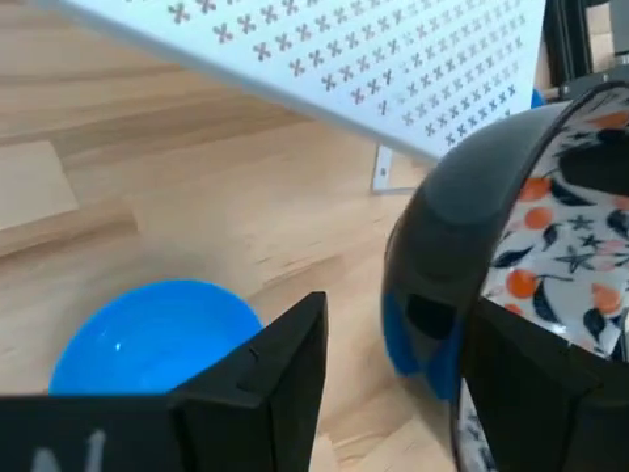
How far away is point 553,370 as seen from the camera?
0.062 meters

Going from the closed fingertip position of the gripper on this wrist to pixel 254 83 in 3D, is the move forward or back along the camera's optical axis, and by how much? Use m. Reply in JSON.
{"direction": "forward", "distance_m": 0.065}

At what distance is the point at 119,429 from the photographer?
0.037 m

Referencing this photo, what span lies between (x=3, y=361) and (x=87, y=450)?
0.264 m

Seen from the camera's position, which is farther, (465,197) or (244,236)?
(244,236)

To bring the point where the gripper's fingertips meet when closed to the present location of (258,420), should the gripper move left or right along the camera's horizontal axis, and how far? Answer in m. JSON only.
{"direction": "left", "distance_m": 0.028}

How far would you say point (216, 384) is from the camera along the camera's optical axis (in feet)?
0.203

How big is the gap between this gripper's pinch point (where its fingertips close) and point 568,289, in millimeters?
111

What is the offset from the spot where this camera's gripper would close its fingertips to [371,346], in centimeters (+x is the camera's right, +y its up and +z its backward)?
(3.1, -8.0, -27.2)

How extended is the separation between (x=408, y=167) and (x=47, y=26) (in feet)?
0.924

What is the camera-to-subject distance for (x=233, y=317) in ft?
0.929

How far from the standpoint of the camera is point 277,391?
0.061 meters

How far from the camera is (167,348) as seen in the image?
11.30 inches

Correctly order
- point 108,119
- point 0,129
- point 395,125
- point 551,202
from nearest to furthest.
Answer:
point 551,202, point 395,125, point 0,129, point 108,119

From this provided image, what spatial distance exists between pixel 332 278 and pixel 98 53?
0.223 meters

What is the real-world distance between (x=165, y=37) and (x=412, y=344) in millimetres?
133

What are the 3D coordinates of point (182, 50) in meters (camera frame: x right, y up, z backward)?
(-0.047, 0.067, -0.158)

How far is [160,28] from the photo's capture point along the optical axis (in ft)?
0.504

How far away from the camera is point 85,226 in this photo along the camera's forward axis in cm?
26.6

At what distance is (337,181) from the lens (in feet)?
1.164

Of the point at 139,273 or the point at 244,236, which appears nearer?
the point at 139,273

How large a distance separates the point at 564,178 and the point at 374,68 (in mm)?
101

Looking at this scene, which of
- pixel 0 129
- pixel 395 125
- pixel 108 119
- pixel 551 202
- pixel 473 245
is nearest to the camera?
pixel 473 245

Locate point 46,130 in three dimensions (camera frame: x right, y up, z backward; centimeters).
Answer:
(-15.0, 6.0, -25.4)

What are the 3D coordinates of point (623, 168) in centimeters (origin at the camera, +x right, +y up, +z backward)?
(10.2, 2.2, -13.0)

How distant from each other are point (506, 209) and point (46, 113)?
10.27 inches

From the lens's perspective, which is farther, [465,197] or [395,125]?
[395,125]
